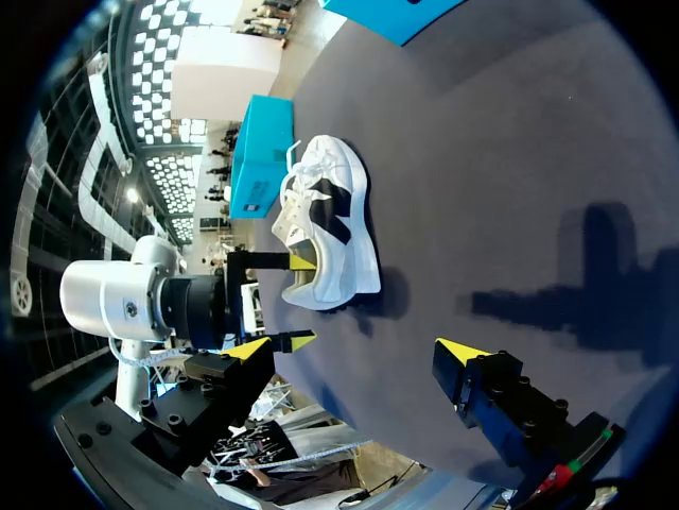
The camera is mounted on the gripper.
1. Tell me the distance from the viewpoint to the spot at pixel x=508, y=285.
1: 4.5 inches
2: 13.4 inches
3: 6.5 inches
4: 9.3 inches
3
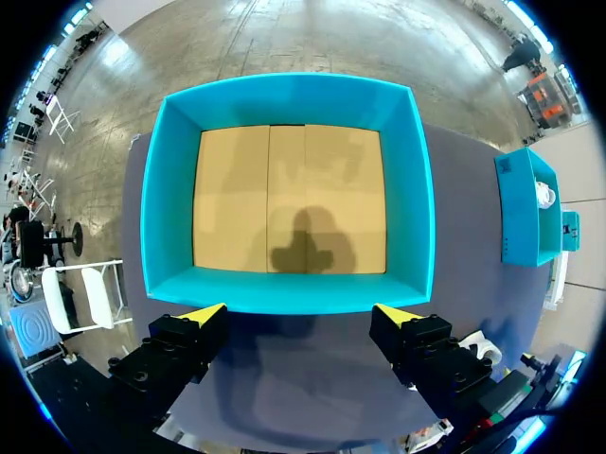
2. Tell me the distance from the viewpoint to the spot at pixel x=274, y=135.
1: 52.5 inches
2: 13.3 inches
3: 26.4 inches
2
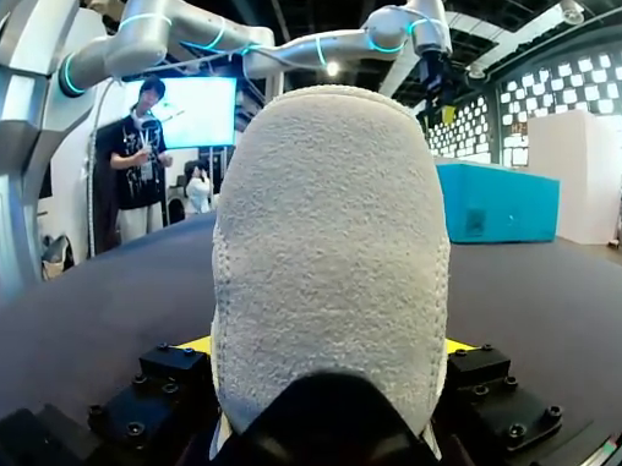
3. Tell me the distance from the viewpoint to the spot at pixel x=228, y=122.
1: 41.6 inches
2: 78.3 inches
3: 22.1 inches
2
